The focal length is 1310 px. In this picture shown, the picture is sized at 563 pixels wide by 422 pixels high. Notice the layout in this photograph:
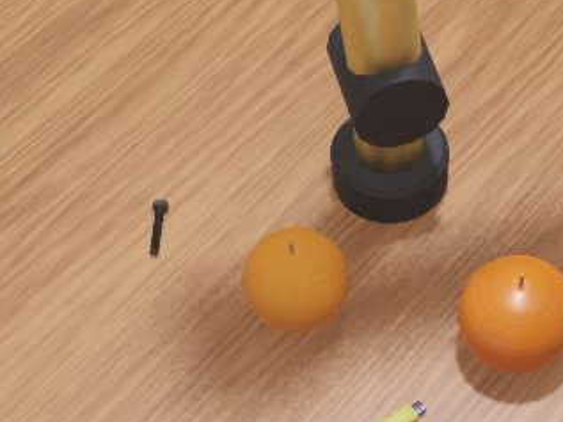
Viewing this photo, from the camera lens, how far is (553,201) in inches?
32.83

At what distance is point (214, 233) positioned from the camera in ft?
2.766

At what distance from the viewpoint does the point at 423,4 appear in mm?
945

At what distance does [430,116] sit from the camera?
763mm

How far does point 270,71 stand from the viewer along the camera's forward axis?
920mm

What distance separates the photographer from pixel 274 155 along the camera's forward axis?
0.876m
